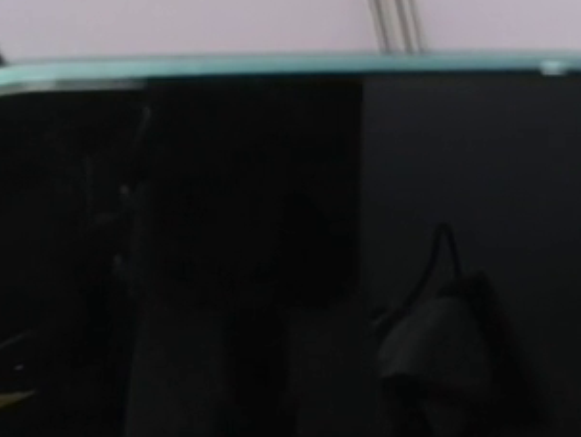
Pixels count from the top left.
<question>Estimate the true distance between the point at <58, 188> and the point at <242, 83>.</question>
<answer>Close to 0.018 meters.</answer>
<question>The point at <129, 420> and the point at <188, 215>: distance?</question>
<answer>About 0.019 meters.</answer>
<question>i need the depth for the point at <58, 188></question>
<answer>Roughly 0.080 meters.</answer>
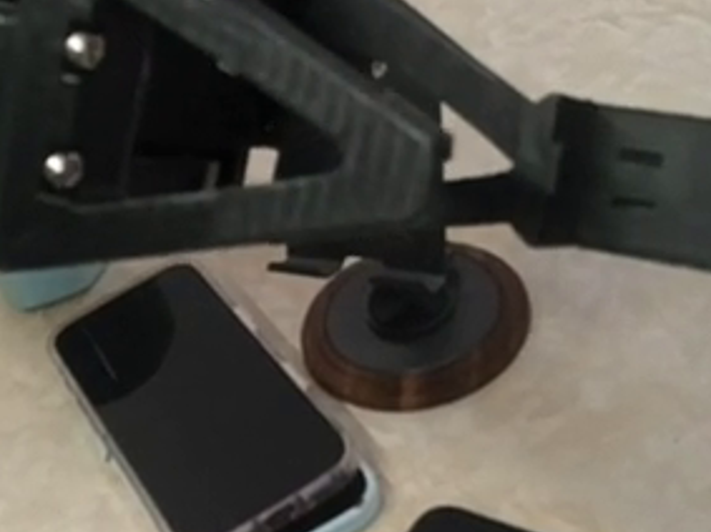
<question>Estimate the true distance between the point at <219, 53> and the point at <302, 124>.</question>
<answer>Close to 0.090 meters.</answer>
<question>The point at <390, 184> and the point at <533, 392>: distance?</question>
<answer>About 0.300 meters.</answer>
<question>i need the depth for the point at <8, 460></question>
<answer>Roughly 0.515 meters.</answer>
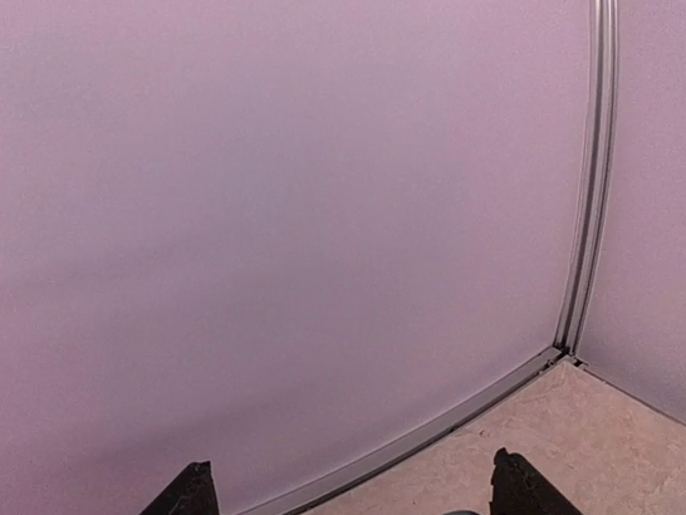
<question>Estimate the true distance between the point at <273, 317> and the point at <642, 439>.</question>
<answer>Close to 0.444 meters.</answer>
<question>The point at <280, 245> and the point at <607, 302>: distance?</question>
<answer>About 0.503 meters.</answer>
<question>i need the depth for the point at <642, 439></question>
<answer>Roughly 0.408 meters.</answer>
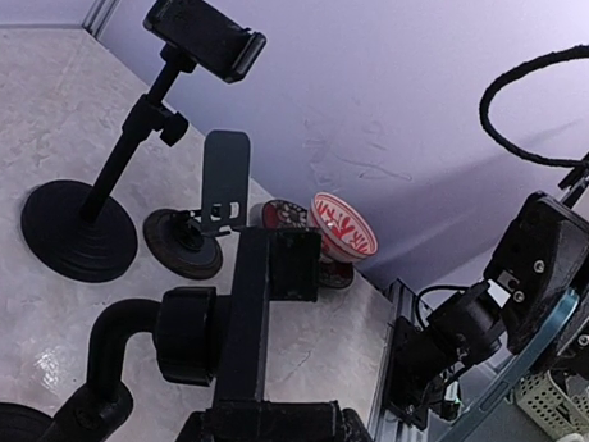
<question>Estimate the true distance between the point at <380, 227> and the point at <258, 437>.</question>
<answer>Close to 0.690 meters.</answer>
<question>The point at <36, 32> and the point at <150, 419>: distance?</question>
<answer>About 0.587 meters.</answer>
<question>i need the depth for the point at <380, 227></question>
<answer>Roughly 0.750 meters.</answer>
